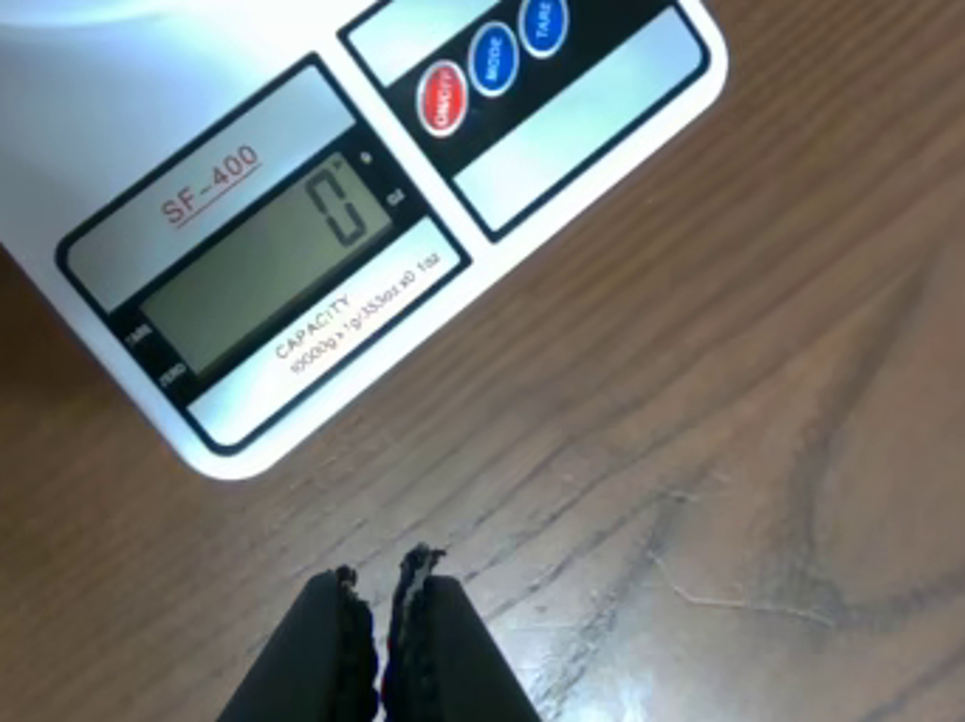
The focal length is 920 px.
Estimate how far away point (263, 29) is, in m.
0.187
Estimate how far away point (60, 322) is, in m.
0.200
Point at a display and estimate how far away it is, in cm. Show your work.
Position in the image: (289, 246)
Endpoints: (170, 341), (366, 185)
Size in pixels = √((366 - 170)² + (341 - 185)²) = 251 px
Actual size ≈ 5.1 cm
Depth = focal length × actual size / size in pixels = 920 × 5.1 / 251 = 18.7 cm
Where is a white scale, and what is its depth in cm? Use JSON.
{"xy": [272, 131], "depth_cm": 18.8}
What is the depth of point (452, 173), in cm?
19.5
